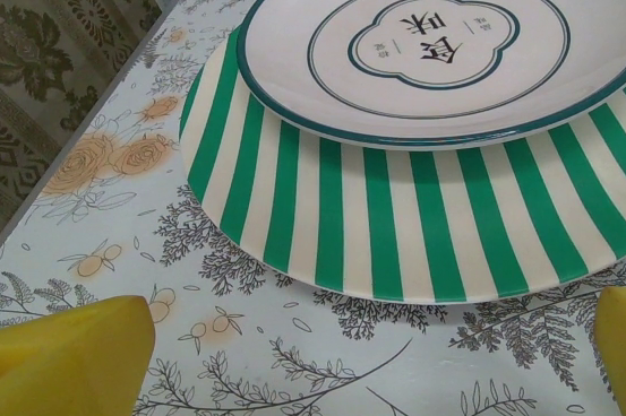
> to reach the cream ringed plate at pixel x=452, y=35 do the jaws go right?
Yes
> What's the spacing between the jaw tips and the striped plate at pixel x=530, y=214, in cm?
8.8 centimetres
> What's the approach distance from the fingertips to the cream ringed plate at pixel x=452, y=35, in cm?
16.5 centimetres
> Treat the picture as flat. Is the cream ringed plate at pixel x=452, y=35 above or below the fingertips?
Above
